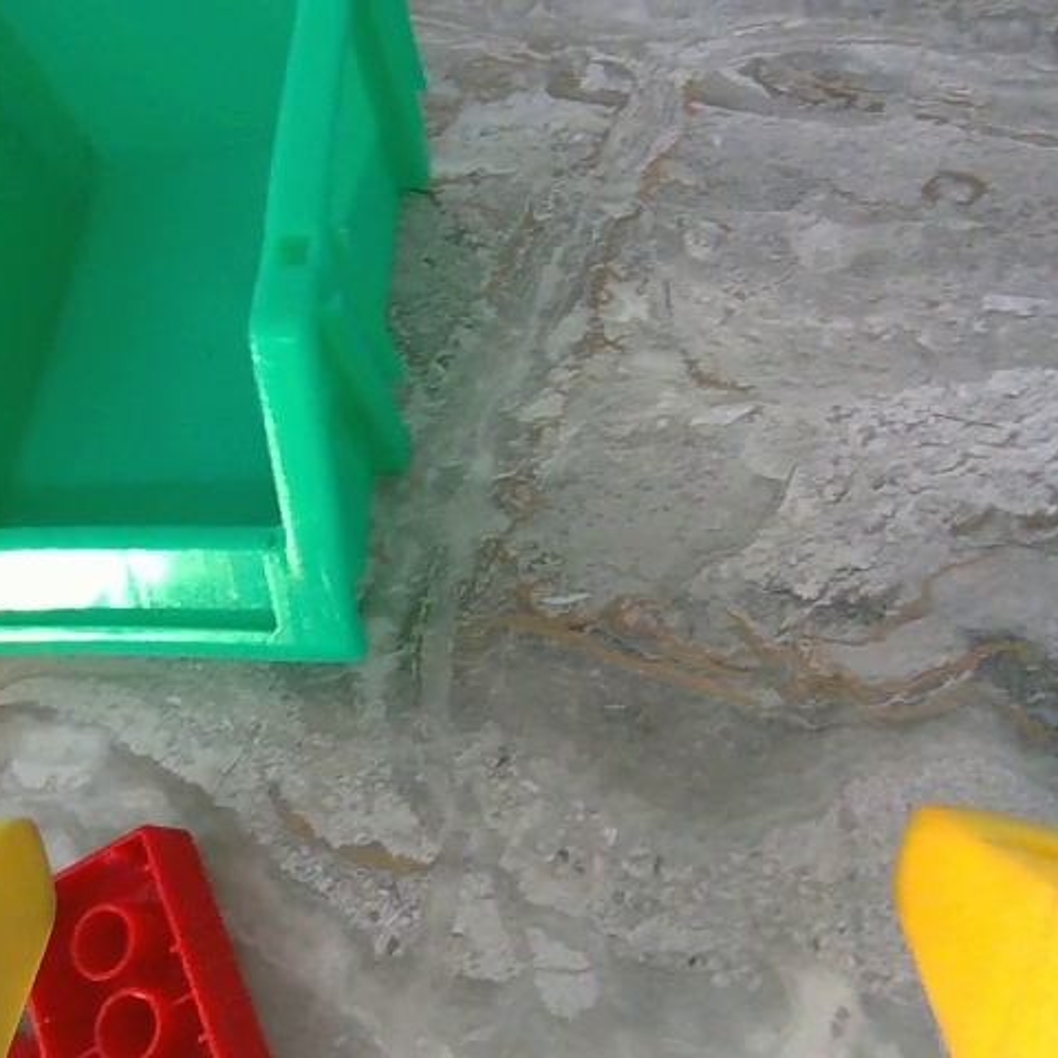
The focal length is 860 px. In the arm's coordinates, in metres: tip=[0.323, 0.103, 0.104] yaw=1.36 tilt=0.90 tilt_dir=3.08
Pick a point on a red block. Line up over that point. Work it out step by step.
Red block: pixel (142, 979)
Where the gripper would land: (561, 891)
Gap right in the picture ≈ -0.078 m
Gap up in the picture ≈ -0.015 m
Picture right, in the arm's axes = (cos(yaw), sin(yaw)) = (cos(1.36), sin(1.36)) = (0.209, 0.978)
Picture up, in the arm's axes = (-sin(yaw), cos(yaw)) = (-0.978, 0.209)
Move = gap right × picture right + gap up × picture up = -0.078 × (0.209, 0.978) + (-0.015) × (-0.978, 0.209) = (-0.002, -0.079) m
Goal = tip + move = (0.323, 0.103) + (-0.002, -0.079) = (0.321, 0.024) m
Length of the move = √((-0.002)² + (-0.079)²) = 0.079 m
Lined up before the move (within 0.02 m)? 0.079 ≥ 0.02, so no
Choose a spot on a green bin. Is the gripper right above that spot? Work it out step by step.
Green bin: pixel (78, 362)
Where the gripper would land: (561, 891)
Gap right in the picture ≈ -0.125 m
Gap up in the picture ≈ 0.141 m
Picture right, in the arm's axes = (cos(yaw), sin(yaw)) = (cos(1.36), sin(1.36)) = (0.209, 0.978)
Picture up, in the arm's axes = (-sin(yaw), cos(yaw)) = (-0.978, 0.209)
Move = gap right × picture right + gap up × picture up = -0.125 × (0.209, 0.978) + 0.141 × (-0.978, 0.209) = (-0.164, -0.093) m
Goal = tip + move = (0.323, 0.103) + (-0.164, -0.093) = (0.159, 0.010) m
Length of the move = √((-0.164)² + (-0.093)²) = 0.189 m
Lined up (within 0.02 m)? 0.189 ≥ 0.02, so no
